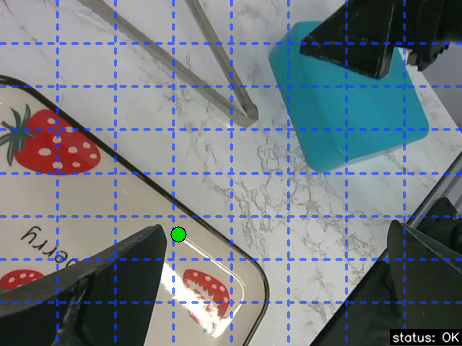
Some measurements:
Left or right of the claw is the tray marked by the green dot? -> left
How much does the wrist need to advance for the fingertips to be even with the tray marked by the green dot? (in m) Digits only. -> 0.137
